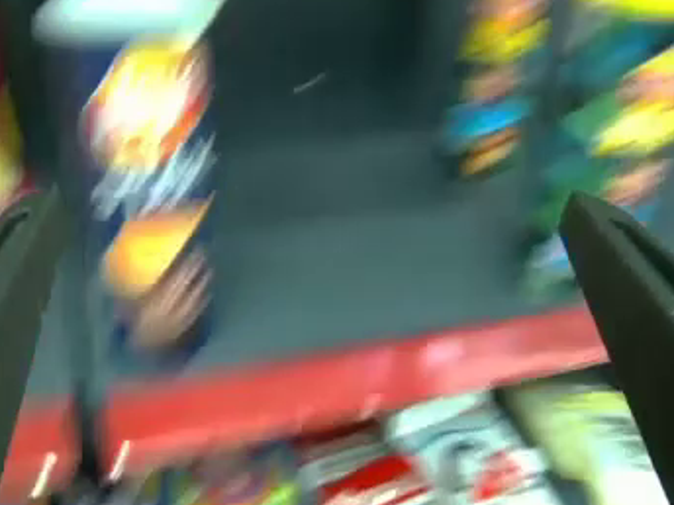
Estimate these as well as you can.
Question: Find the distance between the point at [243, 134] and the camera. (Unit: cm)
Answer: Approximately 61.7 centimeters.

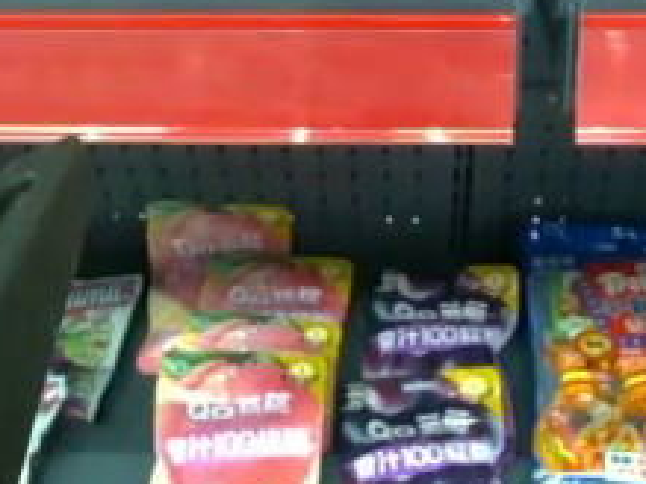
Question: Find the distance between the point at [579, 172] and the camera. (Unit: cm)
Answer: Approximately 72.0 centimeters.

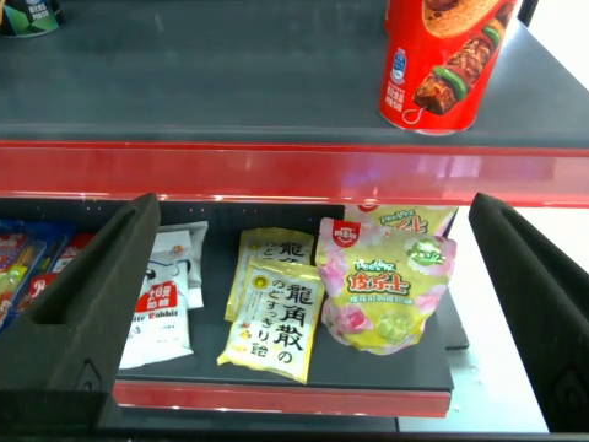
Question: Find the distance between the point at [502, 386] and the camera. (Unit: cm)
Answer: Approximately 111.6 centimeters.

